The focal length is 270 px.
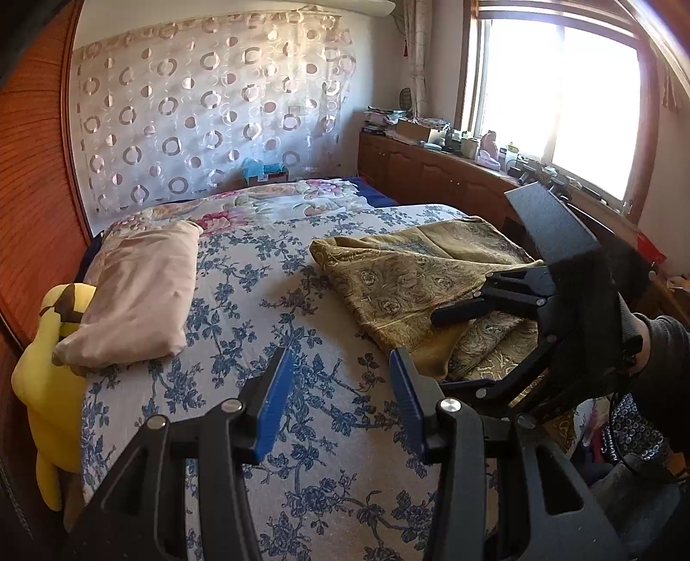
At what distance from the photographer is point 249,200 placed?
120.0 centimetres

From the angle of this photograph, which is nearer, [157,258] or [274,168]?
[157,258]

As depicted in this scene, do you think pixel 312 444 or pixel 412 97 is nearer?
pixel 312 444

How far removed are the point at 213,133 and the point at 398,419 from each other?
6.756ft

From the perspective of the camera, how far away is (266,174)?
1765mm

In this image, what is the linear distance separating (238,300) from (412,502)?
0.26 metres

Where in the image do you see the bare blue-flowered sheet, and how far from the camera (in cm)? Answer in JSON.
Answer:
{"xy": [276, 302], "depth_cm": 28.2}

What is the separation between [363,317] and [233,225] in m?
0.93

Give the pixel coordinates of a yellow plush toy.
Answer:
(48,371)

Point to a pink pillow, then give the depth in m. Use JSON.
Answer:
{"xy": [142, 294], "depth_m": 0.232}

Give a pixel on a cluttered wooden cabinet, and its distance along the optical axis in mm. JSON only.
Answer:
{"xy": [431, 173], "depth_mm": 1568}

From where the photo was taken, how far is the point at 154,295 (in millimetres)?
234

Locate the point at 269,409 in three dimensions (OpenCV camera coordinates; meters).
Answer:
(-0.024, 0.041, 0.079)

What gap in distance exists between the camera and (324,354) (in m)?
0.23

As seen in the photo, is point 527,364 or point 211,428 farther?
point 527,364

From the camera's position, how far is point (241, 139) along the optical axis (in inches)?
65.62

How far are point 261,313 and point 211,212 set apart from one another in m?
1.04

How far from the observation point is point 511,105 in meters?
1.26

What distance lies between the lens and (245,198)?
1.21m

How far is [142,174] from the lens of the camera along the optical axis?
1.39 m

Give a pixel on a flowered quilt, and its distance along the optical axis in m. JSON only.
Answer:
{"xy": [268, 203], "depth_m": 1.181}

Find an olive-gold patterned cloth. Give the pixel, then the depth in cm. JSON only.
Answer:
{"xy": [410, 276], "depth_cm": 28.5}

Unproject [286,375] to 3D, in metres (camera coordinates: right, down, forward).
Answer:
(-0.024, 0.037, 0.105)
